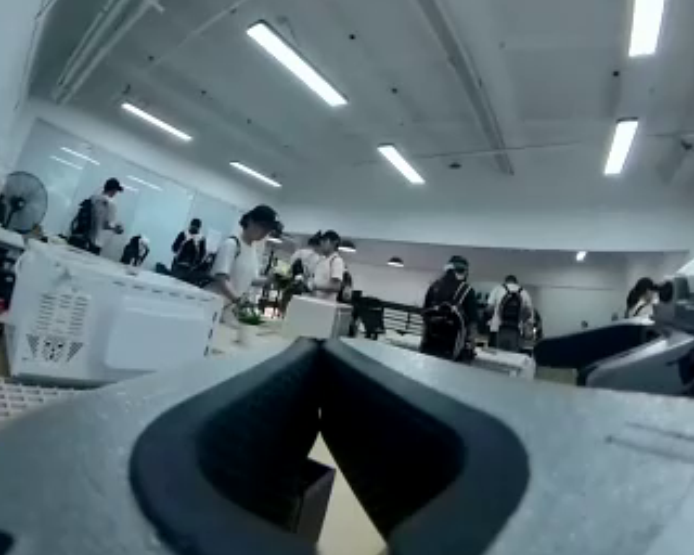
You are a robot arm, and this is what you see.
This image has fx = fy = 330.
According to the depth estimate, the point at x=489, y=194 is 5.44 metres from the camera.
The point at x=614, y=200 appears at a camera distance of 4.74 metres.
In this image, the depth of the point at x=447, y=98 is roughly 3.60 metres.
